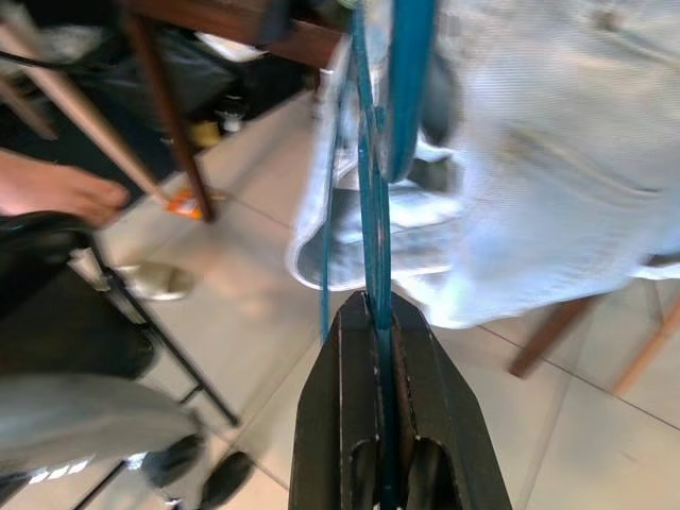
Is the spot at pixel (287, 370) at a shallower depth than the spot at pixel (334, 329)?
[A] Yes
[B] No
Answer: [B]
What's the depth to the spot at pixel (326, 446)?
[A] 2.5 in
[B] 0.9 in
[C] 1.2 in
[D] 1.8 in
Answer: [A]
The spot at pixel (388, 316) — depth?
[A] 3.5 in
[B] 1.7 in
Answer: [A]
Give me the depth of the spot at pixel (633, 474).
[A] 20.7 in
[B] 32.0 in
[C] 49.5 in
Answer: [B]
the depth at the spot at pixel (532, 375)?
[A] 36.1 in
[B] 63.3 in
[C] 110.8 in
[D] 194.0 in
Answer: [A]
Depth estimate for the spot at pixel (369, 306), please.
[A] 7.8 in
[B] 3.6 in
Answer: [B]
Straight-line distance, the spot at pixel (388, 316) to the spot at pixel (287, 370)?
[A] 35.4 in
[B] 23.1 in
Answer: [A]
